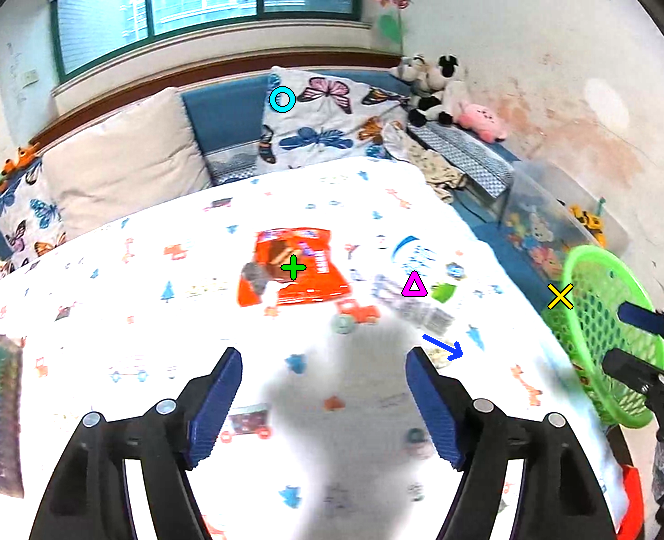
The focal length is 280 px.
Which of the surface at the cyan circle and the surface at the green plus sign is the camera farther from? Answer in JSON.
{"result": "surface at the cyan circle"}
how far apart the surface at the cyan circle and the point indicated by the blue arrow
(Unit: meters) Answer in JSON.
{"result_m": 0.983}
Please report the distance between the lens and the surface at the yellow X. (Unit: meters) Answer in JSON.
{"result_m": 0.267}
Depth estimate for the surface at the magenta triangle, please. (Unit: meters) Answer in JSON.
{"result_m": 0.222}
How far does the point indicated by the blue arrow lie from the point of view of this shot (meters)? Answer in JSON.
{"result_m": 0.226}
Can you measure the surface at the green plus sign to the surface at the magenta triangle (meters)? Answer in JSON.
{"result_m": 0.106}
